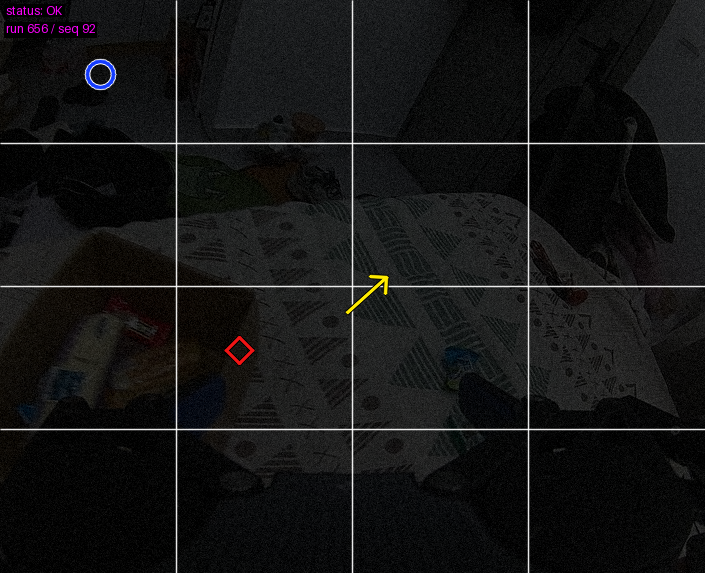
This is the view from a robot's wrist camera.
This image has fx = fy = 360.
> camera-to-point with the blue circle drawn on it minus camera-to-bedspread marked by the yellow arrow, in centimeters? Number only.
85.6
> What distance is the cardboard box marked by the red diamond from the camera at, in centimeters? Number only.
22.1
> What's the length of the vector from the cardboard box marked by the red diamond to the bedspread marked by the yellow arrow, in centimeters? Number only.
25.7
